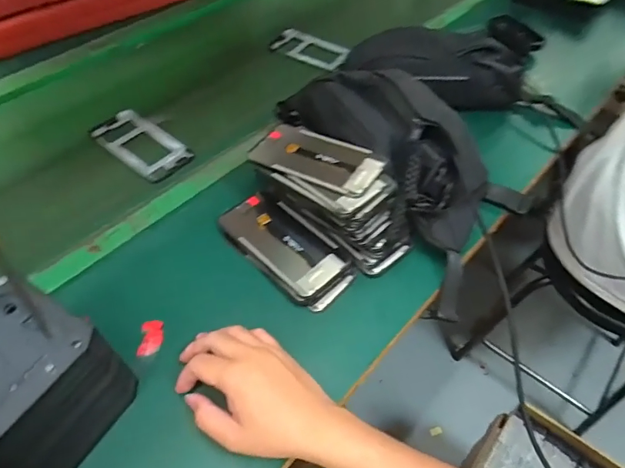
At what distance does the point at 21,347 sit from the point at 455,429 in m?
1.20

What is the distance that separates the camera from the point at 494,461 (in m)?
0.73

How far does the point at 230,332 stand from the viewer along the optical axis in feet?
1.39

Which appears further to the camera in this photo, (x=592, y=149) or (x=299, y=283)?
(x=592, y=149)

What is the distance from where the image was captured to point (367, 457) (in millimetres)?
356

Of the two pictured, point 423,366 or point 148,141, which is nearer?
point 148,141

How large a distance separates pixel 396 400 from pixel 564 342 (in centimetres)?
57.1

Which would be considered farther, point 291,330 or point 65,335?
point 291,330

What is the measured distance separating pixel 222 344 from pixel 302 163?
225 millimetres

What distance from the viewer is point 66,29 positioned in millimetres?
836

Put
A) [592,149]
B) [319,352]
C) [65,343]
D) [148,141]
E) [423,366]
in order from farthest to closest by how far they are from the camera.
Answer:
[423,366]
[592,149]
[148,141]
[319,352]
[65,343]

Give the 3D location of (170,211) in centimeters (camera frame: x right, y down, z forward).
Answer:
(-18.0, -2.9, 56.2)

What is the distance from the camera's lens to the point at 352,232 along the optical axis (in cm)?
47.4

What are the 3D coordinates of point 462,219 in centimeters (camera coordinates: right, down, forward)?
(17.6, -1.7, 52.1)

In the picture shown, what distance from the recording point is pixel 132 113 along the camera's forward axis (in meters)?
0.69

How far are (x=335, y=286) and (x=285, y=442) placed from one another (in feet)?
0.59

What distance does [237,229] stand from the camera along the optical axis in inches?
20.77

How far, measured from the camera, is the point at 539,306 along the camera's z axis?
1.38 meters

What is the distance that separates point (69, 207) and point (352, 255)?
1.311 ft

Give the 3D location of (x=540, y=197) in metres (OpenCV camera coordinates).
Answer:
(0.439, -0.070, 0.854)

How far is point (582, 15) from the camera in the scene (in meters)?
0.92

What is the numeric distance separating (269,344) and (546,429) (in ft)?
1.98

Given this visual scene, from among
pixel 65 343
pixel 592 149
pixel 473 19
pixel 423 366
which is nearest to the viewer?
pixel 65 343
